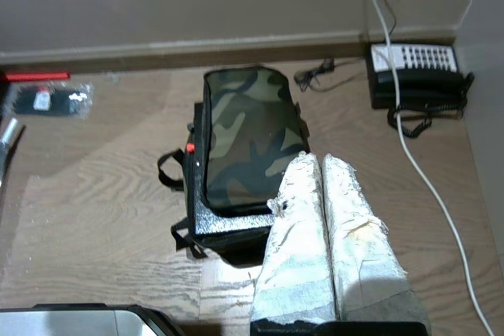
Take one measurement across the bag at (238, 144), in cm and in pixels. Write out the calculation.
True span ≈ 41.8 cm
Edges: (191, 253), (271, 69)
Span in pixels = √((271 − 191)² + (253 − 69)²) = 201 px
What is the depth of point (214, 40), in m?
0.800
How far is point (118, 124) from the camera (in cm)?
81.9
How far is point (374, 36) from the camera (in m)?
0.794
